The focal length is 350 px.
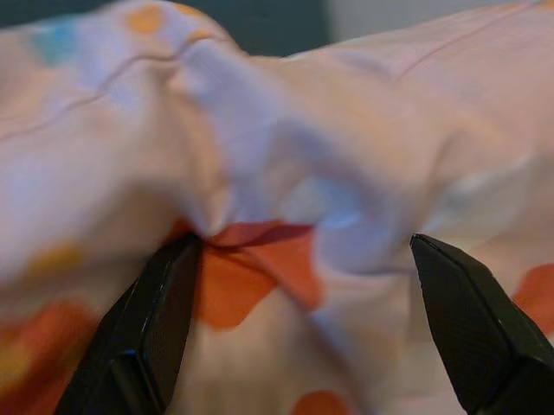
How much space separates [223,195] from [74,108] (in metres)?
0.043

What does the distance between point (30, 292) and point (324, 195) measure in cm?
7.3

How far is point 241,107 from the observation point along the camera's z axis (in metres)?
0.094

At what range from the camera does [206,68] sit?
0.305ft

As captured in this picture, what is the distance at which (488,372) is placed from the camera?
7.2 cm

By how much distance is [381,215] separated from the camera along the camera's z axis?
3.95 inches

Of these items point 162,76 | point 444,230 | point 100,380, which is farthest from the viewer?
point 444,230

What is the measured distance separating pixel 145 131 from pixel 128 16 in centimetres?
4.2

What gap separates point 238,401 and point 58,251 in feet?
0.201

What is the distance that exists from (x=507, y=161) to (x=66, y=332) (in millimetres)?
132

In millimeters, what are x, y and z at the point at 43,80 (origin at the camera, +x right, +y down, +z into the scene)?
(-64, -34, 97)

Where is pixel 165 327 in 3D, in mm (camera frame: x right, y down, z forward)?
(-24, 27, 76)

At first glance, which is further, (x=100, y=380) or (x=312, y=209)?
(x=312, y=209)

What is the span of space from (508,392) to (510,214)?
0.066 meters

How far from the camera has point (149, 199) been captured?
0.265ft

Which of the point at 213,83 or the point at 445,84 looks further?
the point at 445,84

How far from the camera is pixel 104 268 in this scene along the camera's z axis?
79 mm

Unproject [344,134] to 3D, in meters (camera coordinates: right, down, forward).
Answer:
(0.019, -0.020, 0.100)

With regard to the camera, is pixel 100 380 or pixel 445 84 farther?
pixel 445 84

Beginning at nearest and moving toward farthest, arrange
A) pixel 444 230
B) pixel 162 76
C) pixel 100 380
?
pixel 100 380 < pixel 162 76 < pixel 444 230

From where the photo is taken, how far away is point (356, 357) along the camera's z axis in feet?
0.352

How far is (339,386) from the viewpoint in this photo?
10.5 cm

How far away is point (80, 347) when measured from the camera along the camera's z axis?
0.253 feet
